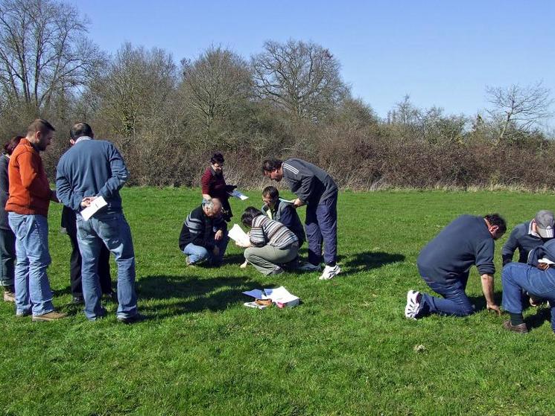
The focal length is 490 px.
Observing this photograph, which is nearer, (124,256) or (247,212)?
(124,256)

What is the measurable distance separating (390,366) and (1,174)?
16.7 ft

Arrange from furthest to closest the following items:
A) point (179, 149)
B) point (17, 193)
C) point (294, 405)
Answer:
point (179, 149), point (17, 193), point (294, 405)

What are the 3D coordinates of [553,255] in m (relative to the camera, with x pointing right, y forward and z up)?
(2.80, 4.96, -0.48)

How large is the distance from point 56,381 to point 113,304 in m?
1.91

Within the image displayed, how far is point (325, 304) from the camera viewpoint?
6051mm

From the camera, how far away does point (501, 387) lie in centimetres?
394

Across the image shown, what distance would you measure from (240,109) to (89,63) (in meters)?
10.9

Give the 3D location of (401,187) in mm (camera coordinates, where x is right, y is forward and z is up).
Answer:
(6515, 25578, 1054)

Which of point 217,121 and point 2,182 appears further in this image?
point 217,121

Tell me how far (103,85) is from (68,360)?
86.9ft

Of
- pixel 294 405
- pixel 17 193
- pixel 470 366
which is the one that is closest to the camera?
pixel 294 405

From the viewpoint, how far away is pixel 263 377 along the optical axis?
4074 mm

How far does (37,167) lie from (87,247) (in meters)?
1.05

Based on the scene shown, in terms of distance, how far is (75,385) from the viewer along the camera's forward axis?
3910 mm

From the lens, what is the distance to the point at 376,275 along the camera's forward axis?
7449mm

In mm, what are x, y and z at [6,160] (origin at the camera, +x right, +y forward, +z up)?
(-3358, 6047, 590)

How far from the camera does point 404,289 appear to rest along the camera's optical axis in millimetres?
6797

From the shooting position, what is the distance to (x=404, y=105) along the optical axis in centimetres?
3384

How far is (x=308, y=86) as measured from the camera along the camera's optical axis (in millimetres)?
35750

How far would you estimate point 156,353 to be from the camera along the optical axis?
4.50 meters

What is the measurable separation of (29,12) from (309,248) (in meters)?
30.7

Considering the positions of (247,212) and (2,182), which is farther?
(247,212)
